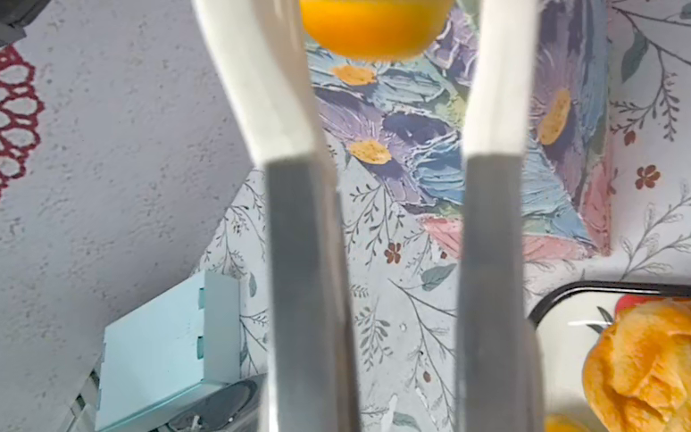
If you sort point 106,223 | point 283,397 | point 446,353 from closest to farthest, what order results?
point 283,397
point 446,353
point 106,223

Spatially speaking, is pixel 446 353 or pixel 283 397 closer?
pixel 283 397

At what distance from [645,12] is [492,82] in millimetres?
426

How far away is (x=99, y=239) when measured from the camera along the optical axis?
683 mm

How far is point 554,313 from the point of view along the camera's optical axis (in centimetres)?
37.6

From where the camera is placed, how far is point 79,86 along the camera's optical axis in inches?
24.22

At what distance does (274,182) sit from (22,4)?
25.6 centimetres

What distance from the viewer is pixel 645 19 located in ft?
1.361

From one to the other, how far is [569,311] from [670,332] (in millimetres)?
82

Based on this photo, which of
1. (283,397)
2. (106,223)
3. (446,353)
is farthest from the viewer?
(106,223)

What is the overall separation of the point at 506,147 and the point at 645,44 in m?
0.414

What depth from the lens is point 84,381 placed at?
2.405 ft

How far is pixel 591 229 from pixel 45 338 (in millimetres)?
591

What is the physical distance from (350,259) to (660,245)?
0.847 ft

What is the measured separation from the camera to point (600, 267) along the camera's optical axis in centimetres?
37.9

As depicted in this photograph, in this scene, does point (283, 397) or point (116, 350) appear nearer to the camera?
point (283, 397)

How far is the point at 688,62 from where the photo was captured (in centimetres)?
38.3

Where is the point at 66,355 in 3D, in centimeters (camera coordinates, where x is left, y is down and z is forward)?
(30.3, 14.4, 71.0)

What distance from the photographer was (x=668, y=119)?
0.380m

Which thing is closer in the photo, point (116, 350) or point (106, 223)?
point (116, 350)

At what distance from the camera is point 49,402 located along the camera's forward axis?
718 millimetres

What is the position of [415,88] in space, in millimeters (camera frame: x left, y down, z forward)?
(-31, -50, 247)

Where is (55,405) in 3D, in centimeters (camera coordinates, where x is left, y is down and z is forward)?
(32.0, 20.0, 72.5)
